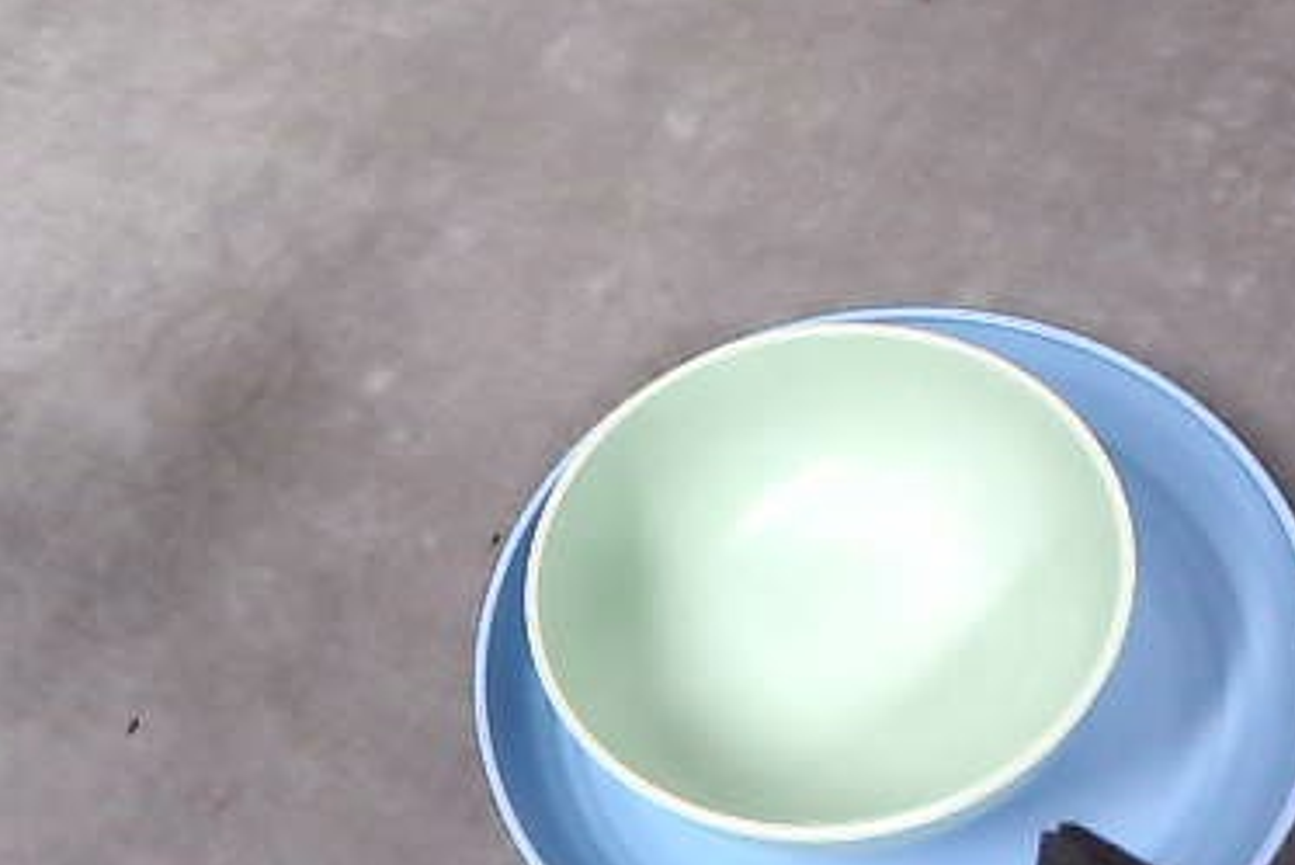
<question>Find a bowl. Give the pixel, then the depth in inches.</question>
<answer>x=831, y=574, 16.8 inches</answer>
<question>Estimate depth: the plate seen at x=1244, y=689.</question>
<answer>~14.5 inches.</answer>
